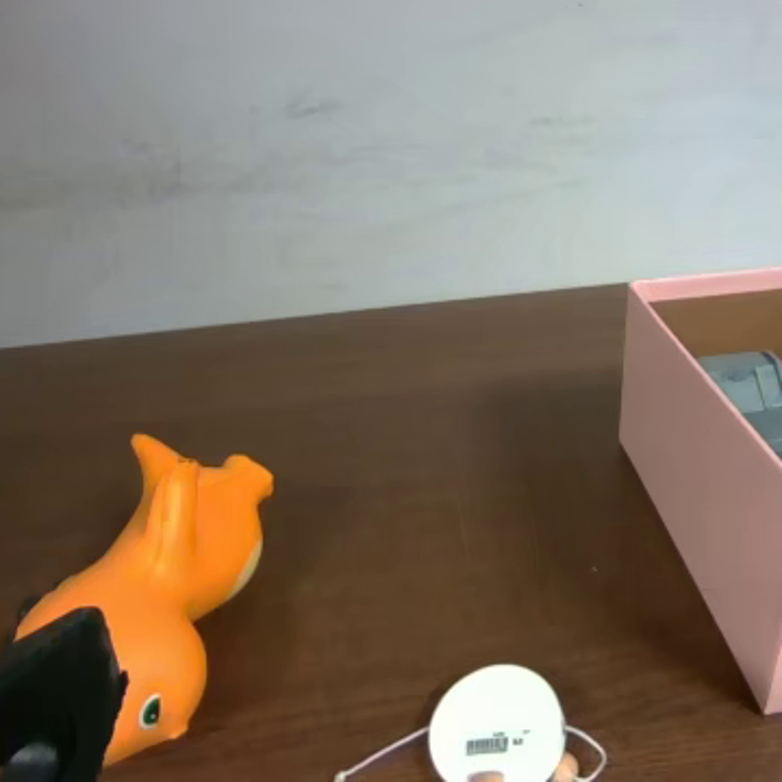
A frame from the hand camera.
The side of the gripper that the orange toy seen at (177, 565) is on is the left.
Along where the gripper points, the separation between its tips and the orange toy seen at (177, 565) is 14.9cm.
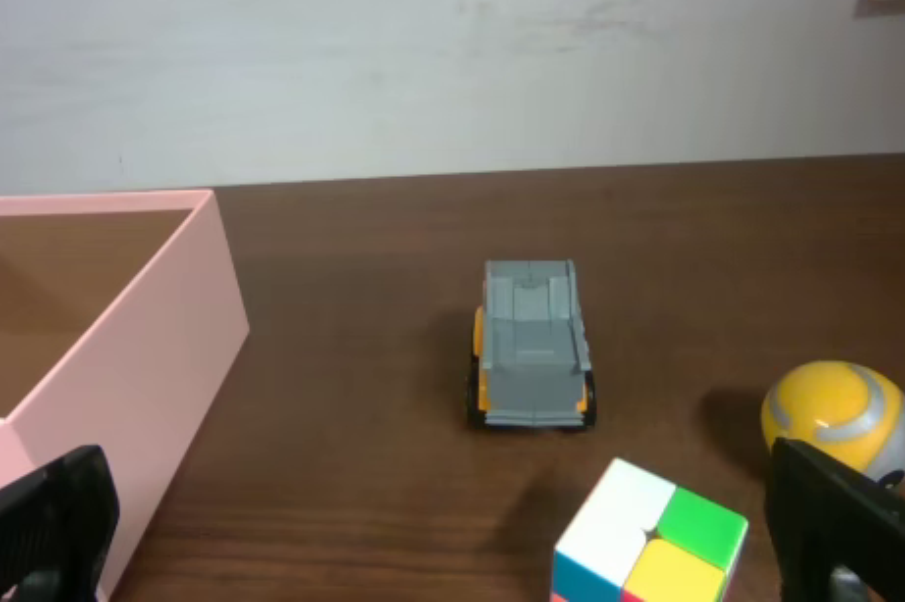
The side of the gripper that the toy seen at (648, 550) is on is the right.
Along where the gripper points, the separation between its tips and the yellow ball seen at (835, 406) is 14.0cm.
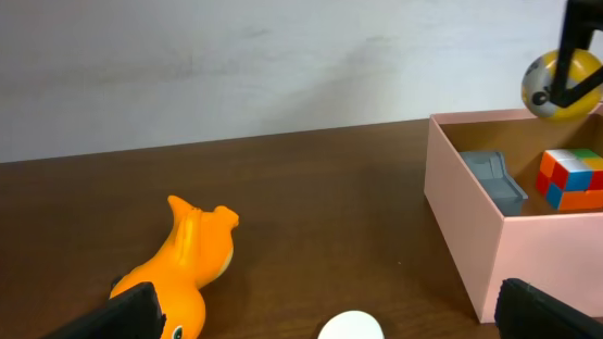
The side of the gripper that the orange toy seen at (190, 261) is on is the left.
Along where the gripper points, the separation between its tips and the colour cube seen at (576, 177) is 25.5cm.
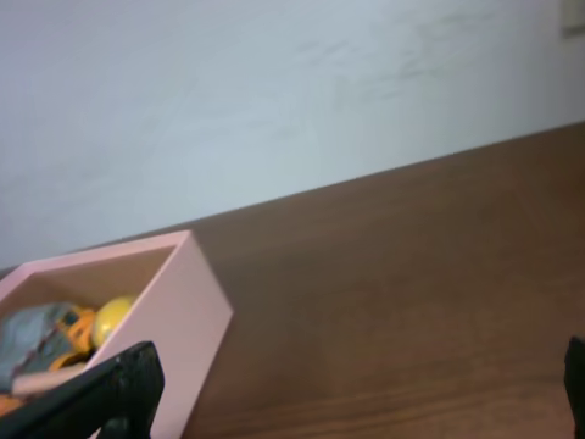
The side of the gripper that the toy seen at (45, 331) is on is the left.
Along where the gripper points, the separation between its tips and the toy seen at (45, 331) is 19.1cm.
